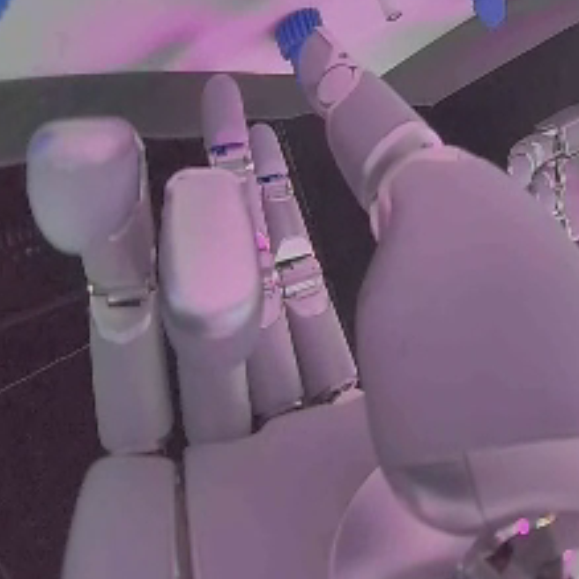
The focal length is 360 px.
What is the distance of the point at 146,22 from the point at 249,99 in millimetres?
129

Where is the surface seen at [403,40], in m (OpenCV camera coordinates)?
(0.080, -0.146, 0.225)

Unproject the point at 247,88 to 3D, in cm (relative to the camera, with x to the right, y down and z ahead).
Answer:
(-2.9, -9.7, 20.6)

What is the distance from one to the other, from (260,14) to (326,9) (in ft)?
0.12

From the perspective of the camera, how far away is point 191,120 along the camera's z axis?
0.21 metres

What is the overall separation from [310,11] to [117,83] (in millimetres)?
87

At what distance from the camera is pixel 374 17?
0.551ft

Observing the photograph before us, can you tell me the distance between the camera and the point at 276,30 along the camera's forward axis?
14.5 cm

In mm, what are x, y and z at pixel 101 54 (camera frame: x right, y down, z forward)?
(-71, -62, 110)

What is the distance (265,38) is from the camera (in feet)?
0.49

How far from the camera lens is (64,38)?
92 mm

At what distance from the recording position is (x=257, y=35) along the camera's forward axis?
144mm

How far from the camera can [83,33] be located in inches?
3.72

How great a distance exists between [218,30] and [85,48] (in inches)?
2.07

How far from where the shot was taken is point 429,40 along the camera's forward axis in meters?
0.24

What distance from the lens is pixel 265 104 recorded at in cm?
24.9
